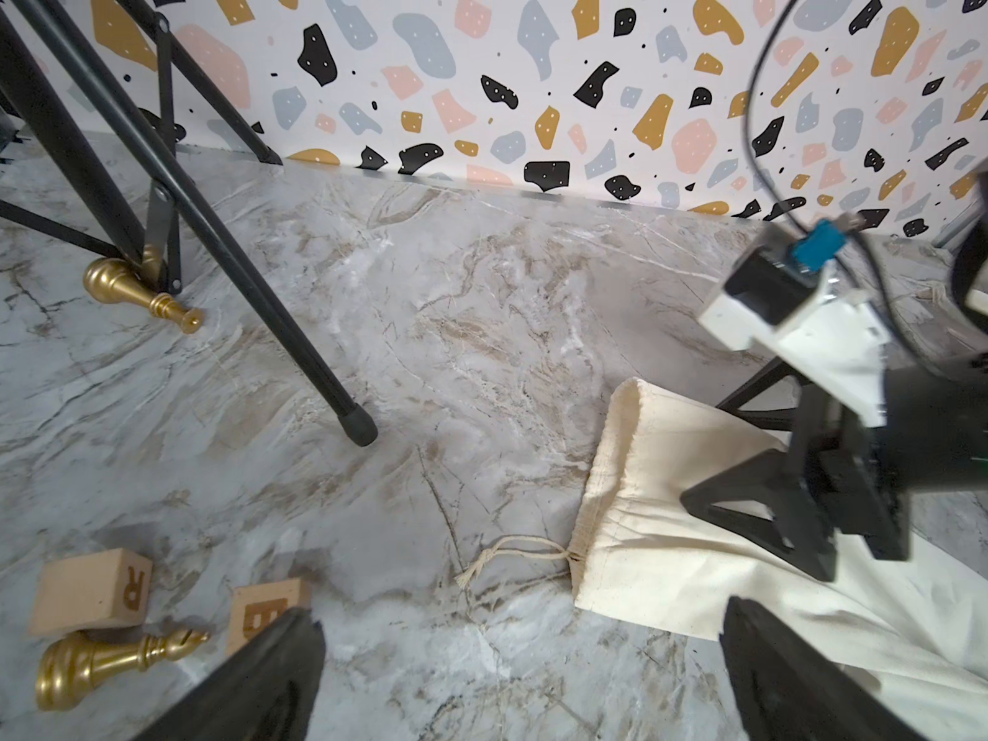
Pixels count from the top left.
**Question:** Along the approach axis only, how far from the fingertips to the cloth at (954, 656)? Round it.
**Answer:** Estimated 9 centimeters.

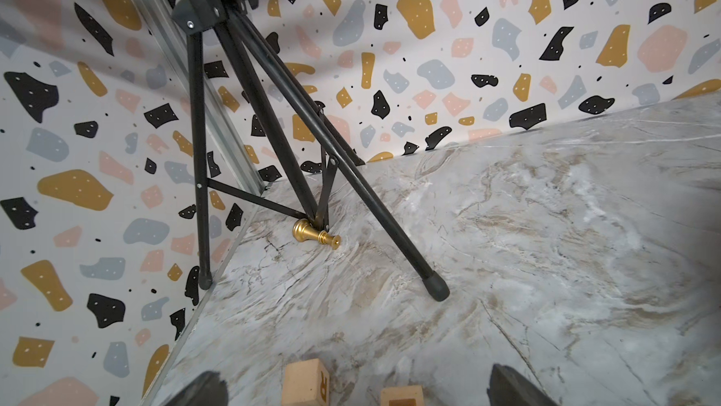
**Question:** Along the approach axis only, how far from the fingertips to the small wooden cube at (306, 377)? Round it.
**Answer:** Estimated 8 centimeters.

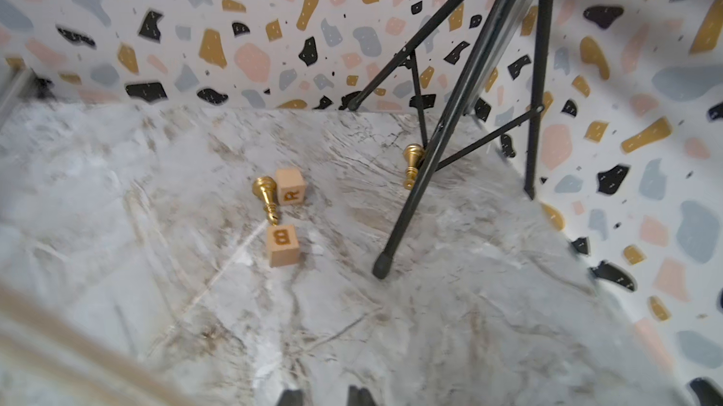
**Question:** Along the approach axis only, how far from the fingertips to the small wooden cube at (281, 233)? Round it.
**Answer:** Estimated 23 centimeters.

